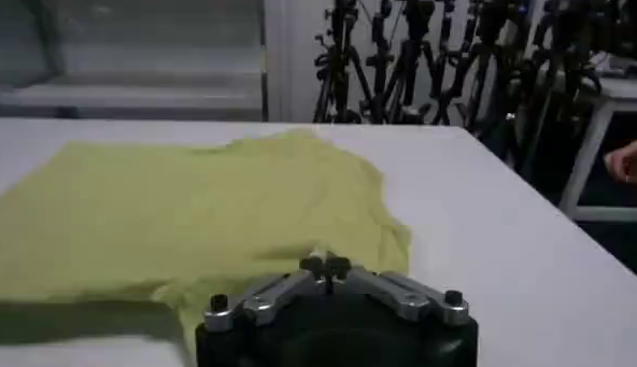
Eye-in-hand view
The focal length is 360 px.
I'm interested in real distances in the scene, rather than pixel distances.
* **Euclidean distance point <206, 55> to point <452, 78>:** 1.03 m.
* **point <152, 253> camera range:** 0.36 m.
* **farther item, point <224, 89> vs point <206, 55>:** Point <206, 55>.
* **point <284, 37> range from camera:** 1.59 m.
* **point <618, 98>/point <457, 69> closer to camera:** Point <618, 98>.
